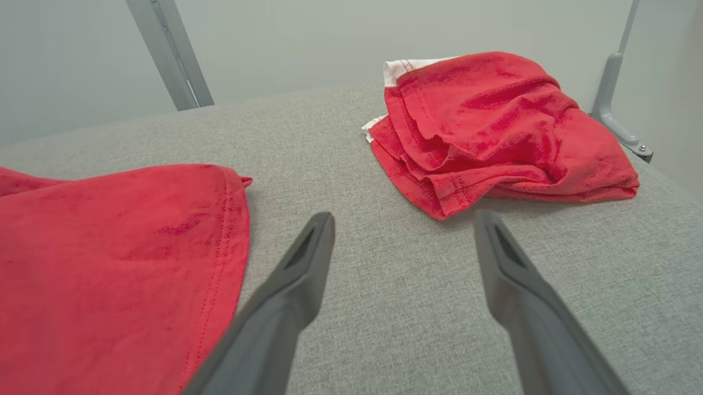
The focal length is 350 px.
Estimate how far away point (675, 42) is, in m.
1.82
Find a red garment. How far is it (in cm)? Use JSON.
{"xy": [484, 133], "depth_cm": 23.8}
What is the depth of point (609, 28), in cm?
81.5
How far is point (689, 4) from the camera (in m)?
2.38
